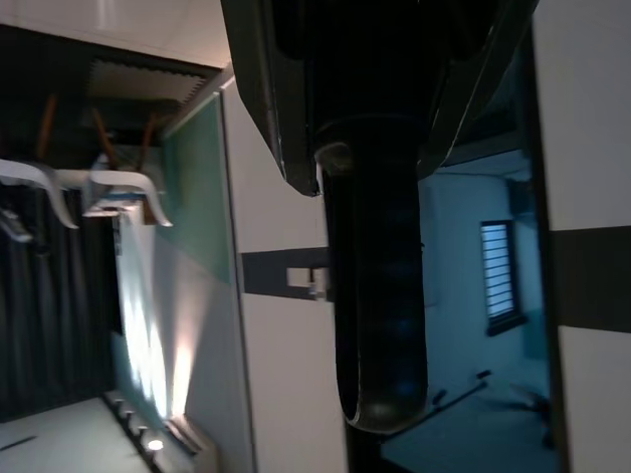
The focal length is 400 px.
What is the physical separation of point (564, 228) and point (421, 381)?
0.761 meters

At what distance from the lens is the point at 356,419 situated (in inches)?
2.88

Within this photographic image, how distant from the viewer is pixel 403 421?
68 millimetres

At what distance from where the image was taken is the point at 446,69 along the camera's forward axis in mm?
65

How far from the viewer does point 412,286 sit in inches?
2.53

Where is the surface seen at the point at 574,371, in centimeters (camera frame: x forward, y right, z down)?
(71.5, 46.8, 24.4)

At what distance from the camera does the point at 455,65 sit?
64 mm

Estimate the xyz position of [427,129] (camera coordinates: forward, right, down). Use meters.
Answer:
(0.069, 0.019, -0.019)

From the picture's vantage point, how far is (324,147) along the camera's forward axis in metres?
0.070

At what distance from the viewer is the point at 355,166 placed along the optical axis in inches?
2.58

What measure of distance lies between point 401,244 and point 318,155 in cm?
2.3

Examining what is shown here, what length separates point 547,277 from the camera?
73.3 cm

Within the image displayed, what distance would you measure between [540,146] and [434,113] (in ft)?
2.558

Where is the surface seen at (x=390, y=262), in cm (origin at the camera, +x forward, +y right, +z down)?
(6.5, 1.2, 0.4)

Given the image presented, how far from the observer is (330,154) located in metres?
0.071
